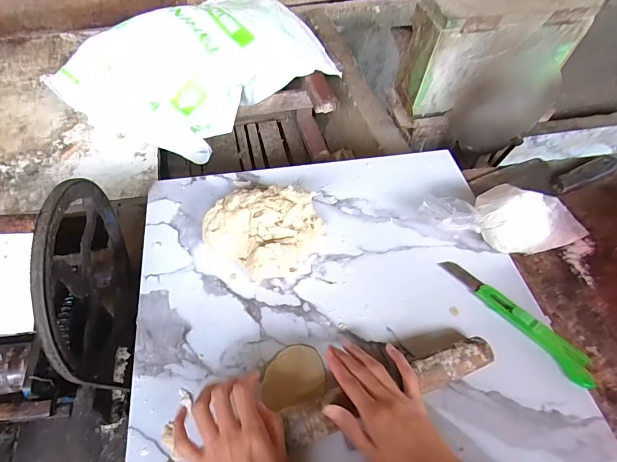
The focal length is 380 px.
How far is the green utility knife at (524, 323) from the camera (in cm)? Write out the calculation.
Edge pixels: (452, 262), (597, 387)
Physical size across the view ≈ 23.1 cm
Apparent size = √((597 - 452)² + (387 - 262)²) = 191 px
Distance = focal length · physical size / apparent size = 380 · 23.1 / 191 = 46.0 cm
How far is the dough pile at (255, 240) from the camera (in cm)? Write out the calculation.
Edge pixels: (202, 233), (325, 233)
Physical size across the view ≈ 16.6 cm
Apparent size = 325 - 202 = 123 px
Distance = focal length · physical size / apparent size = 380 · 16.6 / 123 = 51.3 cm
